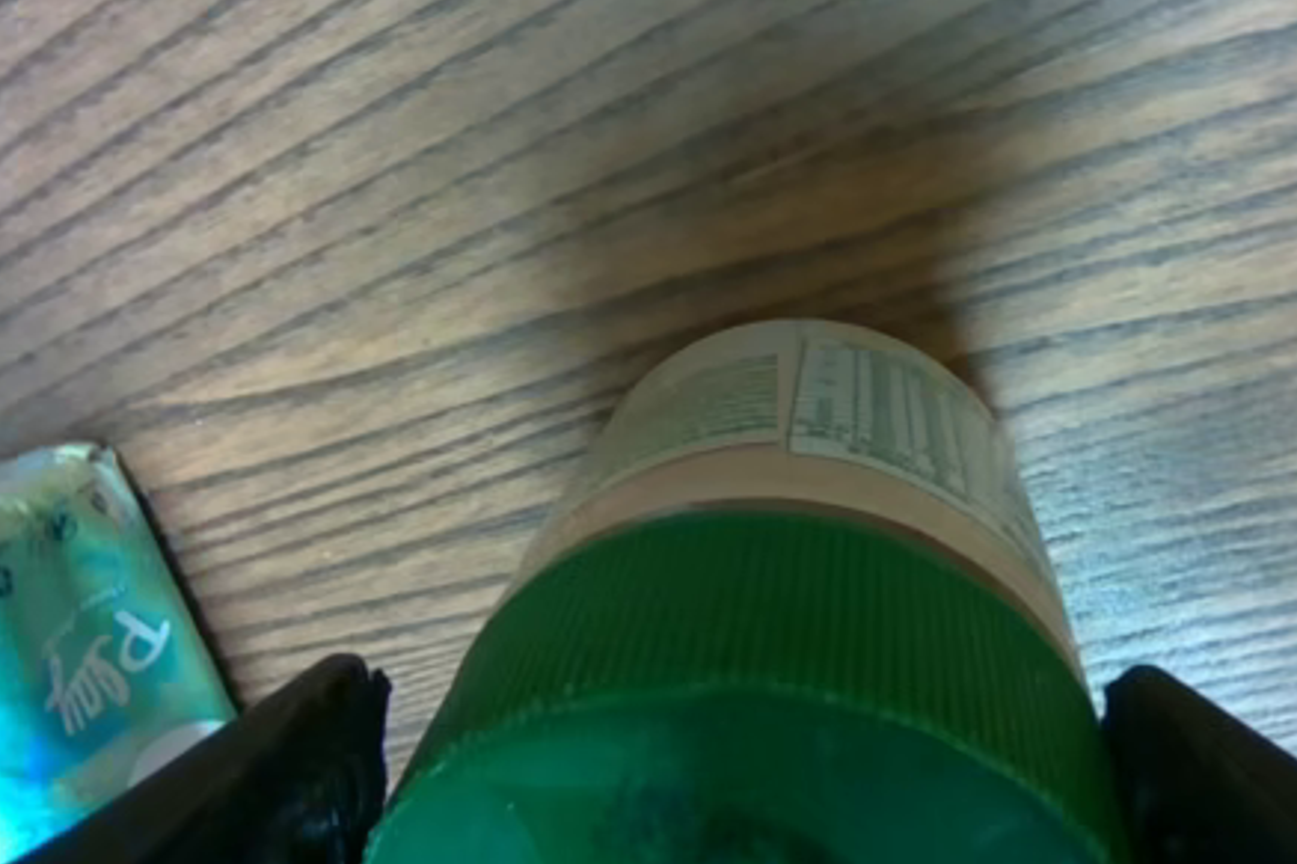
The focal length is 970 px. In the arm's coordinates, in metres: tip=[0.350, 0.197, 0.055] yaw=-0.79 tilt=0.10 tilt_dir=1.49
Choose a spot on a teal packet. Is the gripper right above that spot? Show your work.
Teal packet: pixel (22, 672)
Spot straight below the gripper: (797, 448)
Gap right in the picture ≈ -0.107 m
Gap up in the picture ≈ -0.023 m
Picture right, in the arm's axes = (cos(yaw), sin(yaw)) = (cos(-0.79), sin(-0.79)) = (0.704, -0.710)
Picture up, in the arm's axes = (-sin(yaw), cos(yaw)) = (0.710, 0.704)
Move = gap right · picture right + gap up · picture up = -0.107 · (0.704, -0.710) + (-0.023) · (0.710, 0.704) = (-0.092, 0.060) m
Target = tip + move = (0.350, 0.197) + (-0.092, 0.060) = (0.258, 0.257) m
Length of the move = √((-0.092)² + 0.060²) = 0.110 m
Lined up (within 0.02 m)? 0.110 ≥ 0.02, so no
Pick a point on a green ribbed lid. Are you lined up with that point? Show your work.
Green ribbed lid: pixel (761, 714)
Spot straight below the gripper: (797, 448)
Gap right in the picture ≈ 0.001 m
Gap up in the picture ≈ 0.018 m (measured in the arm's xy plane; from this camera angle, the point appears below the landing spot)
Picture right, in the arm's axes = (cos(yaw), sin(yaw)) = (cos(-0.79), sin(-0.79)) = (0.704, -0.710)
Picture up, in the arm's axes = (-sin(yaw), cos(yaw)) = (0.710, 0.704)
Move = gap right · picture right + gap up · picture up = 0.001 · (0.704, -0.710) + 0.018 · (0.710, 0.704) = (0.013, 0.012) m
Target = tip + move = (0.350, 0.197) + (0.013, 0.012) = (0.363, 0.209) m
Length of the move = √(0.013² + 0.012²) = 0.018 m
Lined up (within 0.02 m)? 0.018 < 0.02, so yes
